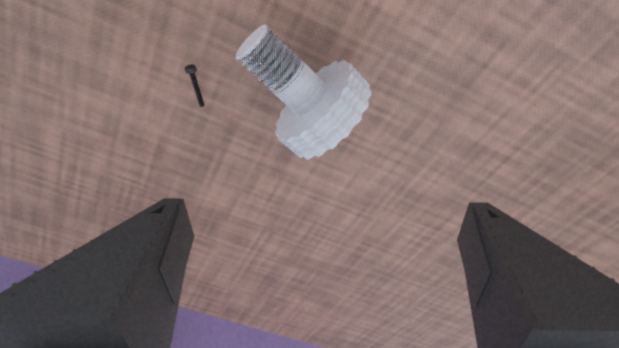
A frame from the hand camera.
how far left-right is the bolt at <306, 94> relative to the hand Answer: Left 0.9 centimetres.
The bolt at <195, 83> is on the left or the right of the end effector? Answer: Left.
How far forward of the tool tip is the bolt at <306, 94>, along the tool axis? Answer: Roughly 7.8 centimetres.
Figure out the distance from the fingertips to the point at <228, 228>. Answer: Roughly 19.6 centimetres.
